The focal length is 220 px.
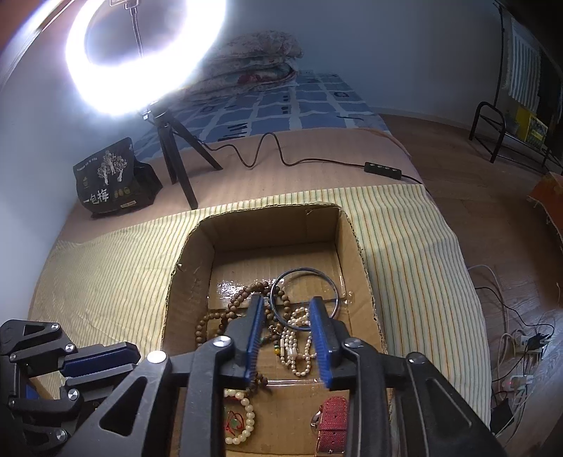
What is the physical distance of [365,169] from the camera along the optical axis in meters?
0.351

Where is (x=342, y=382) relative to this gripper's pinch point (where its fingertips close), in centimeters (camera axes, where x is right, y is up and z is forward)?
(2.0, -1.3, -6.6)

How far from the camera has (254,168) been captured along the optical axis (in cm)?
39.8

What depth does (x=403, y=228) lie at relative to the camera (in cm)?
26.1

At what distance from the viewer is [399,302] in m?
0.207

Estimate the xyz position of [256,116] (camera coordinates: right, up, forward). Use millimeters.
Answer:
(-87, 417, 620)

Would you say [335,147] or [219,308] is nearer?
[219,308]

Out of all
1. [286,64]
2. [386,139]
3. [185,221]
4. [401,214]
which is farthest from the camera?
[286,64]

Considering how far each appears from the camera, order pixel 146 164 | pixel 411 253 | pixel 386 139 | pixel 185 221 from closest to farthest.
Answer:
pixel 411 253
pixel 185 221
pixel 146 164
pixel 386 139

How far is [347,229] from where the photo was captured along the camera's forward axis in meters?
0.207

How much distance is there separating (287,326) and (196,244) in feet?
0.437

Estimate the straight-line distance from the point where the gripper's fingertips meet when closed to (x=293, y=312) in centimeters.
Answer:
9.3

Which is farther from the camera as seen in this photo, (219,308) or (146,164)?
(146,164)

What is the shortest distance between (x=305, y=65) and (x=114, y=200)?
4.563 feet

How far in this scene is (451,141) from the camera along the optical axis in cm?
102.8

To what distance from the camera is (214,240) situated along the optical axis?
254mm

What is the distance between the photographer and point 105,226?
1.221 feet

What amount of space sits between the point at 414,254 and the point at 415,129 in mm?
1401

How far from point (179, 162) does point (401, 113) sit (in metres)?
1.663

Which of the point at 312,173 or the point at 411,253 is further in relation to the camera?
the point at 312,173

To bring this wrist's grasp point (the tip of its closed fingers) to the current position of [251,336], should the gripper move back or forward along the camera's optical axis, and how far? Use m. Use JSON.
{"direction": "back", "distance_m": 0.045}

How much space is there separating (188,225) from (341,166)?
0.284 metres

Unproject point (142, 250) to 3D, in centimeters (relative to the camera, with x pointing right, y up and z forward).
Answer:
(-23.3, -1.1, 30.4)

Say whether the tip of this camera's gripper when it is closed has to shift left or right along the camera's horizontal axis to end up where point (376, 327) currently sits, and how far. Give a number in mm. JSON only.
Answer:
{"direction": "right", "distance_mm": 69}

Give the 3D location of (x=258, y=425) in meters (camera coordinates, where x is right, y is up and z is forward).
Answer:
(-0.024, -0.171, 0.150)

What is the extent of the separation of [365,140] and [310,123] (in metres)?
0.180

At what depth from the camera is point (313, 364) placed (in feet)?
0.601
